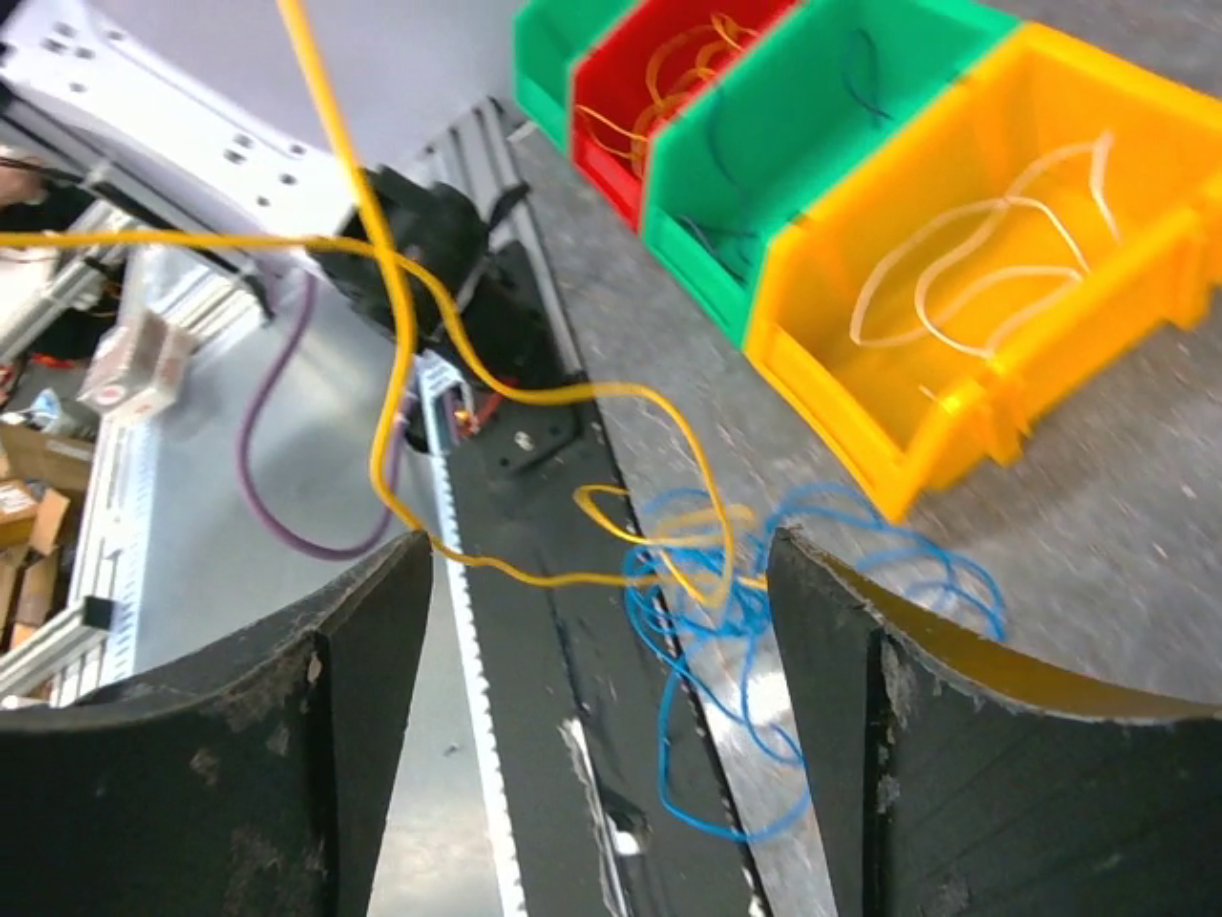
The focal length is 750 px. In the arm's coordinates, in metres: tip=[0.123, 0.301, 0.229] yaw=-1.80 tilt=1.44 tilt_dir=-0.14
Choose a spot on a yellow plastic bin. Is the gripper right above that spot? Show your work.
Yellow plastic bin: pixel (1037, 268)
Spot straight below the gripper: (865, 727)
Error right in the image ≈ 0.118 m
Error up in the image ≈ 0.190 m
Image right, in the arm's axes = (cos(yaw), sin(yaw)) = (cos(-1.80), sin(-1.80)) = (-0.227, -0.974)
Image up, in the arm's axes = (-sin(yaw), cos(yaw)) = (0.974, -0.227)
Move = error right × image right + error up × image up = 0.118 × (-0.227, -0.974) + 0.190 × (0.974, -0.227) = (0.158, -0.158) m
Goal = tip + move = (0.123, 0.301) + (0.158, -0.158) = (0.281, 0.143) m
Distance to move = √(0.158² + (-0.158)²) = 0.223 m
Lined up (within 0.02 m)? 0.223 ≥ 0.02, so no
